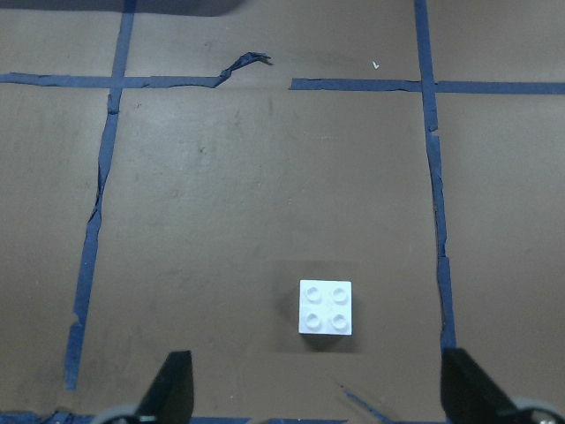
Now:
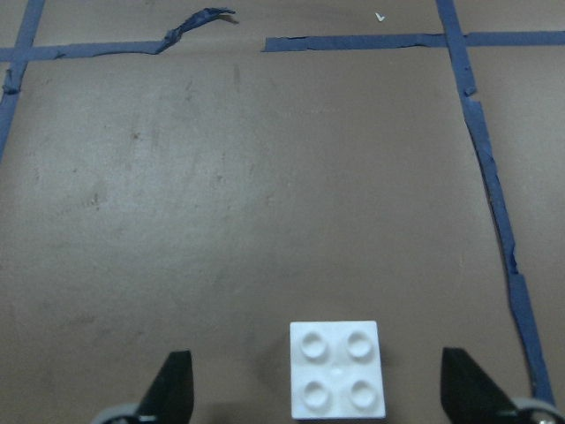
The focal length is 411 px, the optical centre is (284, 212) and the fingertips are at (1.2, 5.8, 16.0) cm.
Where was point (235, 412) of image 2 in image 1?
[265, 329]
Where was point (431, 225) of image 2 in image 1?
[393, 222]
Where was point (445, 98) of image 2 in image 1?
[414, 132]
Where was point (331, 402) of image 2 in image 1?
[321, 325]
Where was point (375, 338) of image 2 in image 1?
[349, 292]
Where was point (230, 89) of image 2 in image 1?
[266, 118]
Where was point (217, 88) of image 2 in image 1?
[256, 117]
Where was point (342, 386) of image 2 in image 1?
[328, 317]
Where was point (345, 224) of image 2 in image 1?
[338, 219]
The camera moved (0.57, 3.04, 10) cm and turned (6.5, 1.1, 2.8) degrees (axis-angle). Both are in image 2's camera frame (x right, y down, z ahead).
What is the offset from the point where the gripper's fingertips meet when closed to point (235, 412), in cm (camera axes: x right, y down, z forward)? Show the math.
Same point in image 1: (265, 329)
Lens distortion: small
Corrected for the turn = (265, 329) rotated by (-6.5, -1.1, -2.8) degrees = (263, 382)
Parallax in y = 382 - 412 = -30 px
Pixels from centre = 382 - 212 = 170 px
Depth = (focal length × move down - pixels from centre × move ahead) / parallax = (411 × 3.04 - 170 × 10) / (-30) = (1249.44 - 1700) / (-30) = -450.56 / (-30) = 15.0 cm
Right of the camera = (x - centre x) × depth / focal length = (235 - 284) × 15.0 / 411 = -1.8 cm
Down from the camera = (y - centre y) × depth / focal length = (412 - 212) × 15.0 / 411 = 7.3 cm
From the fingertips = (right, down, depth) - fingertips = (-1.8, 7.3, 15.0) - (1.2, 5.8, 16.0) = (-3.0, 1.5, -1.0) cm
Is that point where the fingertips would close? maybe
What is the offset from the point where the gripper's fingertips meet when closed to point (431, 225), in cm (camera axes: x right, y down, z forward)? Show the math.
Same point in image 1: (393, 222)
Lens distortion: small
Corrected for the turn = (393, 222) rotated by (-6.5, -1.1, -2.8) degrees = (387, 264)
Parallax in x = 387 - 431 = -44 px
Pixels from centre = 387 - 284 = 103 px
Depth = (focal length × move right - pixels from centre × move ahead) / parallax = (411 × 0.57 - 103 × 10) / (-44) = (234.27 - 1030) / (-44) = -795.73 / (-44) = 18.1 cm
Right of the camera = (x - centre x) × depth / focal length = (431 - 284) × 18.1 / 411 = 6.5 cm
Down from the camera = (y - centre y) × depth / focal length = (225 - 212) × 18.1 / 411 = 0.6 cm
From the fingertips = (right, down, depth) - fingertips = (6.5, 0.6, 18.1) - (1.2, 5.8, 16.0) = (5.3, -5.2, 2.1) cm
Is that point where the fingertips would close? no
